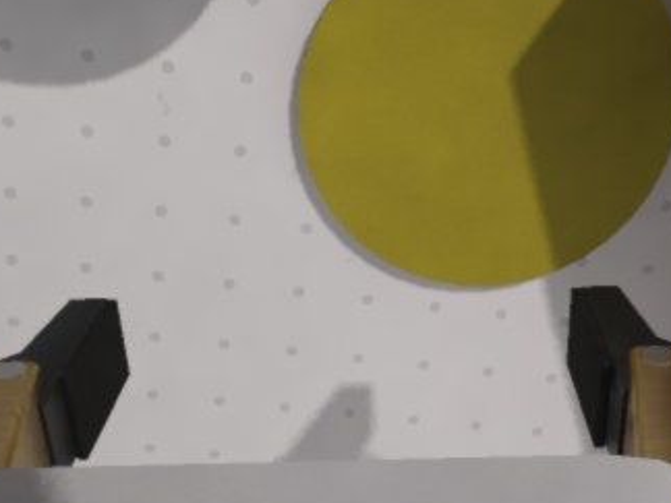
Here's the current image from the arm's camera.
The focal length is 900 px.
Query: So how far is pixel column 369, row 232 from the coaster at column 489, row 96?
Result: roughly 0.042 metres
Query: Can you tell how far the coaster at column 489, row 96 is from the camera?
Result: roughly 0.198 metres
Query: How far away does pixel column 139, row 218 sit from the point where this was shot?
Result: roughly 0.215 metres
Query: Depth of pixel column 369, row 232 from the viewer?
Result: roughly 0.211 metres
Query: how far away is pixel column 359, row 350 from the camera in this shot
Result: roughly 0.229 metres
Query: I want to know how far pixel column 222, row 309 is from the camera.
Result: roughly 0.224 metres
